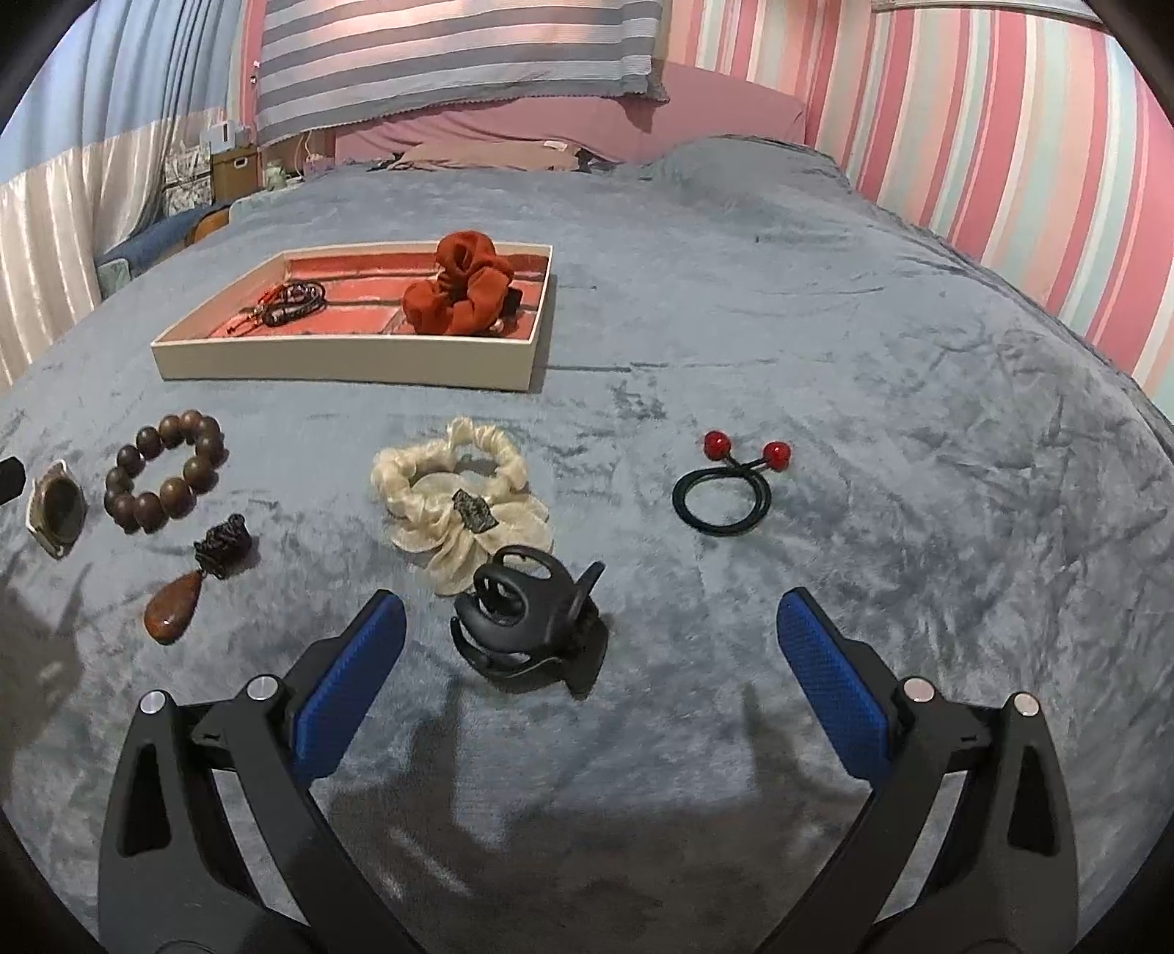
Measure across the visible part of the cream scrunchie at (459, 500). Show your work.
Physical size: about 6.6 cm
Opposite edges: (390, 535), (526, 473)
Apparent size = sqrt((526 - 390)^2 + (535 - 473)^2) = 149 px
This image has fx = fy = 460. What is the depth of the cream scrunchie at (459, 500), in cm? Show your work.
Distance from the camera = focal length * physical size / apparent size = 460 * 6.6 / 149 = 20.4 cm
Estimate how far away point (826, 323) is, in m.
0.415
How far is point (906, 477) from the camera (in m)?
0.249
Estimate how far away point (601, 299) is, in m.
0.423
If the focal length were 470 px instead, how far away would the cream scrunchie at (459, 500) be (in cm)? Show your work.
Distance from the camera = focal length * physical size / apparent size = 470 * 6.6 / 149 = 20.8 cm
